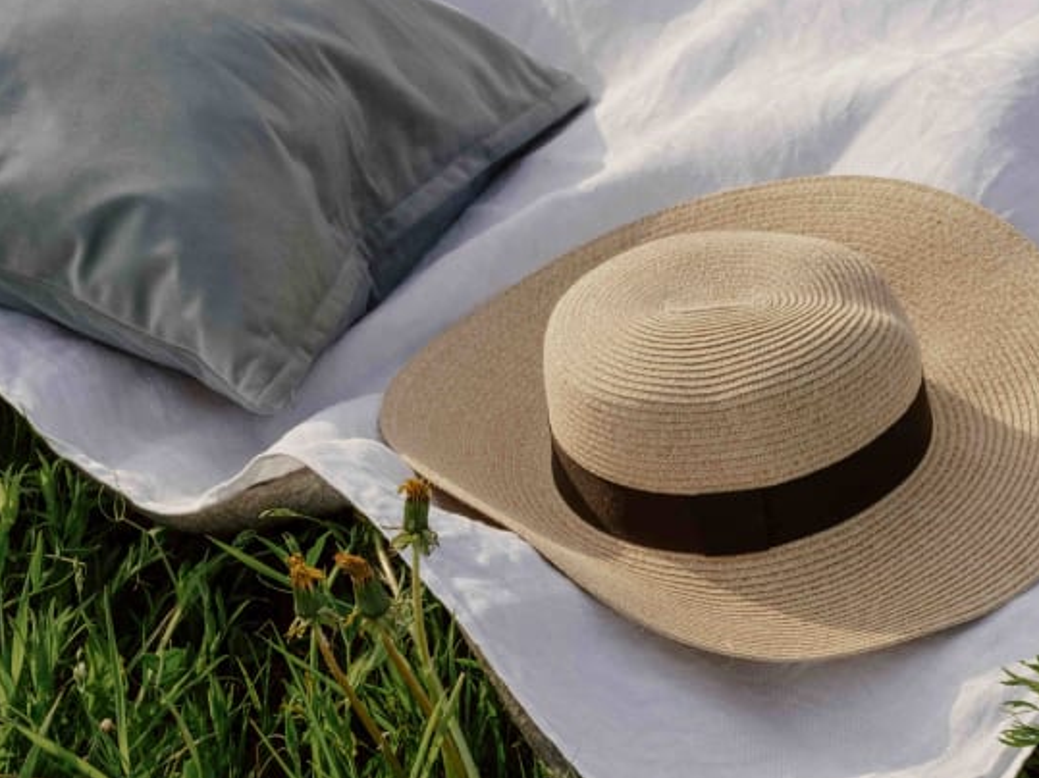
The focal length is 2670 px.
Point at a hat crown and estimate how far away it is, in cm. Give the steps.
Pixel: (725, 361)
Edges: (548, 384), (914, 337)
Span in the image = sqrt((914 - 548)^2 + (384 - 337)^2) = 369 px
Physical span: about 18.3 cm
Distance from the camera = focal length * physical span / span in the image = 2670 * 18.3 / 369 = 132.4 cm
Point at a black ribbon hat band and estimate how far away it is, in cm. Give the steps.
Pixel: (752, 505)
Edges: (586, 520), (922, 459)
Span in the image = sqrt((922 - 586)^2 + (520 - 459)^2) = 341 px
Physical span: about 16.9 cm
Distance from the camera = focal length * physical span / span in the image = 2670 * 16.9 / 341 = 132.3 cm
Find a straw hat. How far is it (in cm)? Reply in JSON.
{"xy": [781, 414], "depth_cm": 129.8}
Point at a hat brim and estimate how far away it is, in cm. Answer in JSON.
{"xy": [872, 559], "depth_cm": 131.8}
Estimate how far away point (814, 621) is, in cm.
129.7
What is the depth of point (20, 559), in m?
1.434
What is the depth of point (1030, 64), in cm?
156.3
